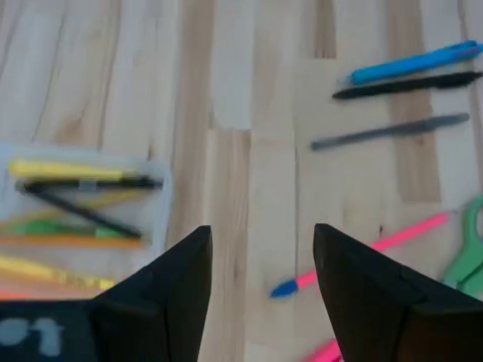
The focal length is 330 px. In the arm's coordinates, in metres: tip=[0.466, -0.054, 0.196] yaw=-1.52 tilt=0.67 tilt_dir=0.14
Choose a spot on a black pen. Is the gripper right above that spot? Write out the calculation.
Black pen: pixel (457, 79)
Going straight down, the gripper lands at: (264, 272)
Offset right in the image ≈ 0.195 m
Offset up in the image ≈ 0.180 m
Image right, in the arm's axes = (cos(yaw), sin(yaw)) = (cos(-1.52), sin(-1.52)) = (0.051, -0.999)
Image up, in the arm's axes = (-sin(yaw), cos(yaw)) = (0.999, 0.051)
Move = offset right × image right + offset up × image up = 0.195 × (0.051, -0.999) + 0.180 × (0.999, 0.051) = (0.190, -0.186) m
Target = tip + move = (0.466, -0.054) + (0.190, -0.186) = (0.656, -0.240) m
Distance to move = √(0.190² + (-0.186)²) = 0.266 m
Lined up (within 0.02 m)? 0.266 ≥ 0.02, so no
